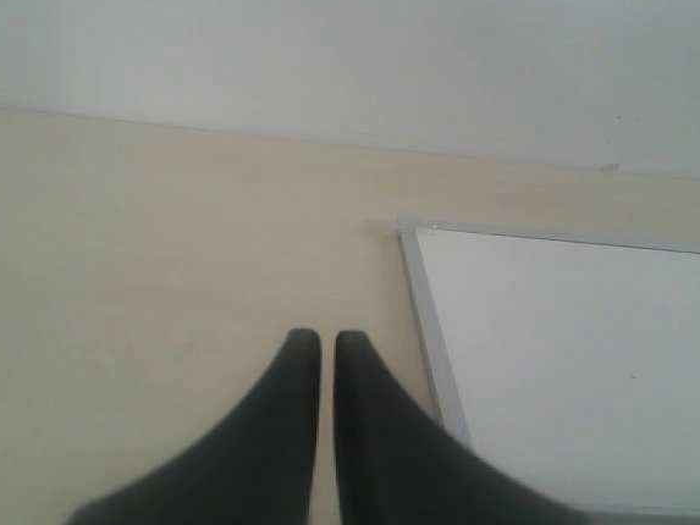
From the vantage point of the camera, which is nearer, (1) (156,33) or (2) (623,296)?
(2) (623,296)

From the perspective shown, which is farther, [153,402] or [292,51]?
[292,51]

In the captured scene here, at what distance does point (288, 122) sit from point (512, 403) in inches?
16.10

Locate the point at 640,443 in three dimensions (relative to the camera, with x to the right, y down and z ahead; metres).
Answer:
(0.172, 0.107, 0.369)

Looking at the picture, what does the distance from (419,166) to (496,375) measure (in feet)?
1.025

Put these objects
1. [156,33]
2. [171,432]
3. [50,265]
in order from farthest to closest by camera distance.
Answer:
[156,33], [50,265], [171,432]

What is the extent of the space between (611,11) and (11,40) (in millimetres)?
600

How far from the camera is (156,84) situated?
24.88 inches

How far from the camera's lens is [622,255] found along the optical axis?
0.544 metres

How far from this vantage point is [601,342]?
1.450ft

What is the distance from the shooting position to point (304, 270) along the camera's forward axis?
0.477m

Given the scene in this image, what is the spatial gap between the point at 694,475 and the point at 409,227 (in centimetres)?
28.4

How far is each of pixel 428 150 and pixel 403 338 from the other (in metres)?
0.327

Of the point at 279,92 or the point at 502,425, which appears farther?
the point at 279,92

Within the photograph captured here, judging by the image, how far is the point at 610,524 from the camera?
1.049ft

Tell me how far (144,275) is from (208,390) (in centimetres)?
12.9

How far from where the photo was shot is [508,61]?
62.5 centimetres

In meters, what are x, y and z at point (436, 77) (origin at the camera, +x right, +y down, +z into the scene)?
(0.092, -0.197, 0.634)

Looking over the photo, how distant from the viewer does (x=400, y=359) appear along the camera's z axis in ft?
1.330

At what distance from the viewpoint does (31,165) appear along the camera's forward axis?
1.873ft

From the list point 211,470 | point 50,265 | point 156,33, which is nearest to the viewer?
point 211,470

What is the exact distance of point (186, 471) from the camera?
0.073 m

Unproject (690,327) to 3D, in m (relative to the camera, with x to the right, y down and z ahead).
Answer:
(0.257, 0.049, 0.467)
